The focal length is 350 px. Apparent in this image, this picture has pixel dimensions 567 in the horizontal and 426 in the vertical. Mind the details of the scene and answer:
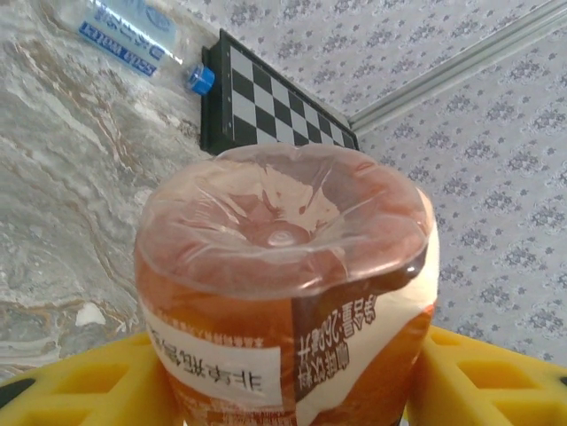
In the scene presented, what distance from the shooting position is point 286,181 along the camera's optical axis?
3.26 inches

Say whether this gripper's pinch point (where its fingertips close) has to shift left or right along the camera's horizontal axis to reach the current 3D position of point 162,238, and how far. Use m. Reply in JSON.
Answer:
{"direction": "left", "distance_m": 0.024}

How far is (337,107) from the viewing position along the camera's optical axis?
84.6cm

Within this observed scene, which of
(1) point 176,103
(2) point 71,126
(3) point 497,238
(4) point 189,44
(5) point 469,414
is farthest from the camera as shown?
(3) point 497,238

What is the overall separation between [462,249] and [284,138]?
0.444 metres

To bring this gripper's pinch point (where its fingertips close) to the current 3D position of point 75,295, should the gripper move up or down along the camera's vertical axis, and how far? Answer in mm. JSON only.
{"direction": "down", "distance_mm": 28}

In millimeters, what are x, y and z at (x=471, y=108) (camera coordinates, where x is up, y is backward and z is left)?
(223, -735, -392)

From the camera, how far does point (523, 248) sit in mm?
635

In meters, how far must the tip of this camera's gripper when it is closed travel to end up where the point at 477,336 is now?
0.696

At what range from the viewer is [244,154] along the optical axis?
0.089 metres

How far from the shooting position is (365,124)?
885mm

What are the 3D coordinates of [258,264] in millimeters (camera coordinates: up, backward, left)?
(-8, -55, 5)

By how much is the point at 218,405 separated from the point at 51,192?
28.7 cm

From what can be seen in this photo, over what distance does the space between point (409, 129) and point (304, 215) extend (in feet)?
2.692

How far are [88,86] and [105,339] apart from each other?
0.778 ft

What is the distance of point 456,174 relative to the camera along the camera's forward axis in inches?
28.80

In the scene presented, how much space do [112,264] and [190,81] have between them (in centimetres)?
23.7

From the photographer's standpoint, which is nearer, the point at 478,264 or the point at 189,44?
the point at 189,44

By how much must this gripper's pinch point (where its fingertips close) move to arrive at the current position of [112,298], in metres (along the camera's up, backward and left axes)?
(-0.035, -0.192, 0.147)

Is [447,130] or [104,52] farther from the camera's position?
[447,130]

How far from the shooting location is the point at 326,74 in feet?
2.390

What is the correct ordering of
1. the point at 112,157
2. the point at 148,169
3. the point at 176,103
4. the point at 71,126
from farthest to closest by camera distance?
the point at 176,103 > the point at 148,169 > the point at 112,157 > the point at 71,126

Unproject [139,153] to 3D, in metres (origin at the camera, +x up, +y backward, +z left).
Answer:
(0.061, -0.354, 0.152)

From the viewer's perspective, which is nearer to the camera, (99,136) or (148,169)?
(99,136)

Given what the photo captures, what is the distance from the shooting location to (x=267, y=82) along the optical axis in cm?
52.1

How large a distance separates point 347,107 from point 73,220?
2.319 ft

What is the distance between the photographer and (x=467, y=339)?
7.8cm
